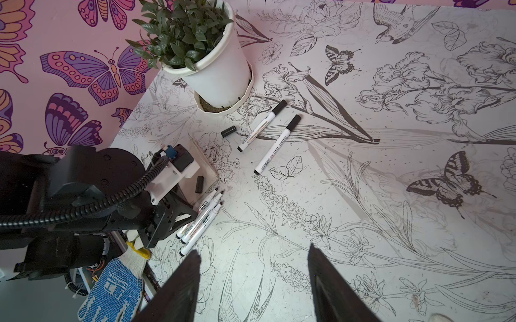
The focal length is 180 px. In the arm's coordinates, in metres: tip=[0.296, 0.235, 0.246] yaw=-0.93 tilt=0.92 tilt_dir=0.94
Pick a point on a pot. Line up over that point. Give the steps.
Pot: at (218, 75)
Where the gripper would land: (304, 244)
Gap right in the image ≈ -0.118 m
Gap up in the image ≈ 0.282 m
Image right, in the arm's axes = (cos(yaw), sin(yaw)) = (cos(-0.93), sin(-0.93)) = (0.598, -0.802)
Image up, in the arm's axes = (-sin(yaw), cos(yaw)) = (0.802, 0.598)
Move = gap right × image right + gap up × image up = -0.118 × (0.598, -0.802) + 0.282 × (0.802, 0.598) = (0.156, 0.263) m
Goal = tip + move = (0.296, 0.235) + (0.156, 0.263) = (0.452, 0.498) m
Distance to move = √(0.156² + 0.263²) = 0.306 m
Already lined up (within 0.02 m)? 0.306 ≥ 0.02, so no
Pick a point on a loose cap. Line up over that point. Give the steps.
Loose cap: at (228, 131)
Where the gripper would land: (304, 244)
Gap right in the image ≈ -0.139 m
Gap up in the image ≈ 0.221 m
Image right, in the arm's axes = (cos(yaw), sin(yaw)) = (cos(-0.93), sin(-0.93)) = (0.598, -0.802)
Image up, in the arm's axes = (-sin(yaw), cos(yaw)) = (0.802, 0.598)
Move = gap right × image right + gap up × image up = -0.139 × (0.598, -0.802) + 0.221 × (0.802, 0.598) = (0.094, 0.244) m
Goal = tip + move = (0.296, 0.235) + (0.094, 0.244) = (0.390, 0.479) m
Distance to move = √(0.094² + 0.244²) = 0.261 m
Already lined up (within 0.02 m)? 0.261 ≥ 0.02, so no
